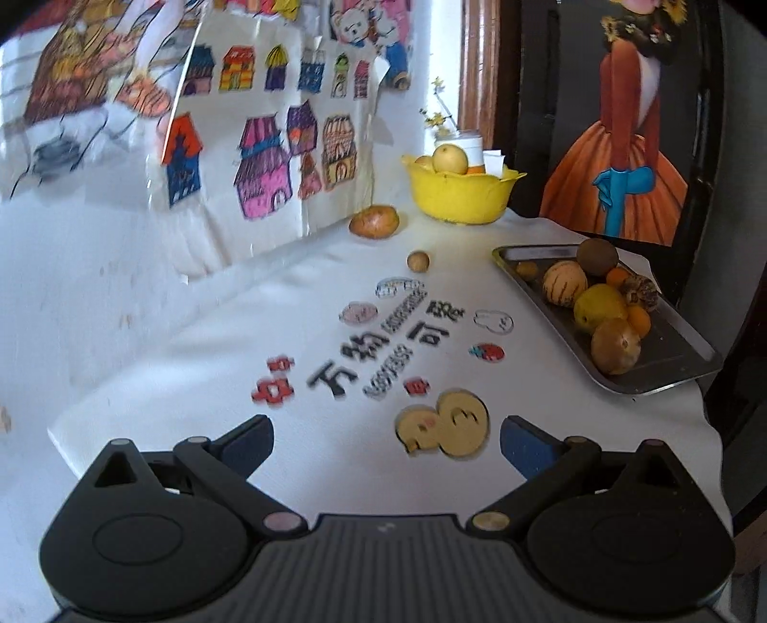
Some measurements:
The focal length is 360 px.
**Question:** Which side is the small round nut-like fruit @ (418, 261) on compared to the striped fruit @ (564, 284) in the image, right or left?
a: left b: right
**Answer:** a

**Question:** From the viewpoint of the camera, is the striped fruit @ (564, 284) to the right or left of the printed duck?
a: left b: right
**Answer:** b

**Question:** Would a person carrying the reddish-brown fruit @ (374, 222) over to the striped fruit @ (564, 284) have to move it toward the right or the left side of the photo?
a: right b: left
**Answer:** a

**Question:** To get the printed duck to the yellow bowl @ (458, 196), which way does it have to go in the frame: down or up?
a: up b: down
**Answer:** a

